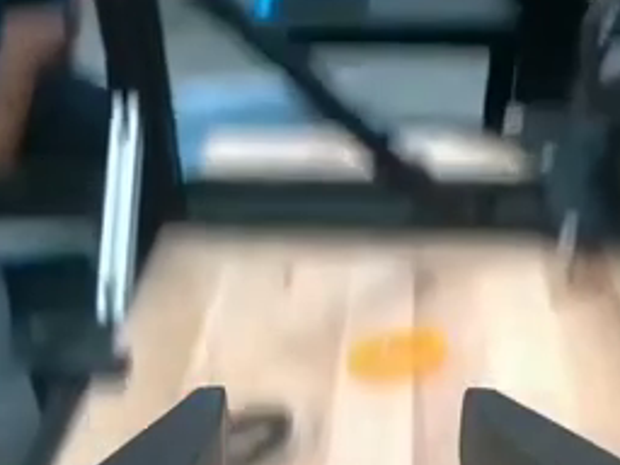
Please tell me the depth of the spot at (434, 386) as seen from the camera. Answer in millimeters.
461 mm.
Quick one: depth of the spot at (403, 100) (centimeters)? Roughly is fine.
91 cm.
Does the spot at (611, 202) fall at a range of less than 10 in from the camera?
No.
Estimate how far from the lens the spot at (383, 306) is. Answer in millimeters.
527 mm.
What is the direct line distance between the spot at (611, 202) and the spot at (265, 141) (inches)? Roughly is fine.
12 in.
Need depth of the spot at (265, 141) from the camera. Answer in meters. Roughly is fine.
0.72 m.
